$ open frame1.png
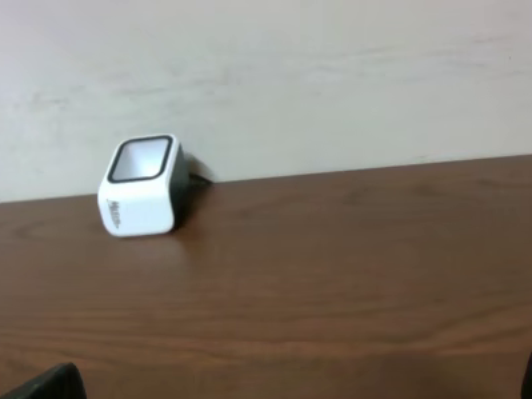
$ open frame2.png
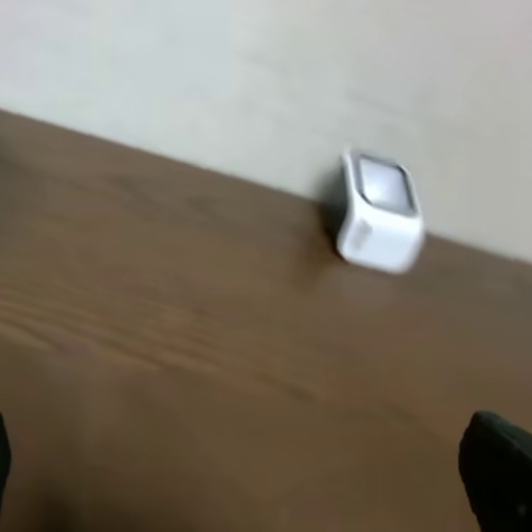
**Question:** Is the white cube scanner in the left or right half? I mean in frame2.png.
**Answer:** Right.

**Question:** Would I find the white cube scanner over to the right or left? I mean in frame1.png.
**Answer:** Left.

